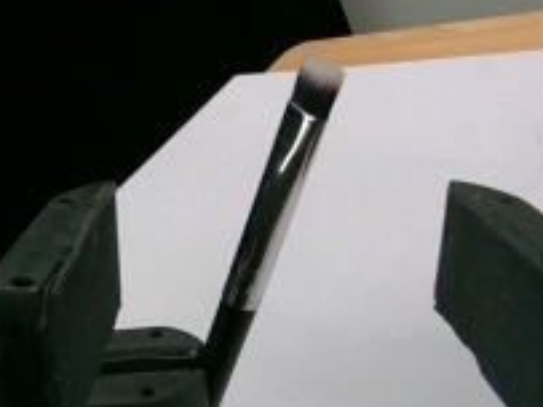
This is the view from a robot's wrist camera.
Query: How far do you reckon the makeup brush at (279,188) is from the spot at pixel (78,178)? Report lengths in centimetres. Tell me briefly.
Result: Best guess: 134.7 cm.
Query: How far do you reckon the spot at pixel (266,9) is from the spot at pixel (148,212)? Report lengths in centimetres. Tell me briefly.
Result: Best guess: 119.7 cm.
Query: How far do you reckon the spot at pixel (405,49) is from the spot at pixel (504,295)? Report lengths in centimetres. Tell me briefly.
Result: Best guess: 50.0 cm.
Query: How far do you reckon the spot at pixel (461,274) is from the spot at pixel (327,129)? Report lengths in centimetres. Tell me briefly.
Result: Best guess: 37.1 cm.
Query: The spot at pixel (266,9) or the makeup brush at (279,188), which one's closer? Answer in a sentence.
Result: The makeup brush at (279,188) is closer.
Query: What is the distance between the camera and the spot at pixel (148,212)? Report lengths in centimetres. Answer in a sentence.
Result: Its depth is about 49.0 cm.
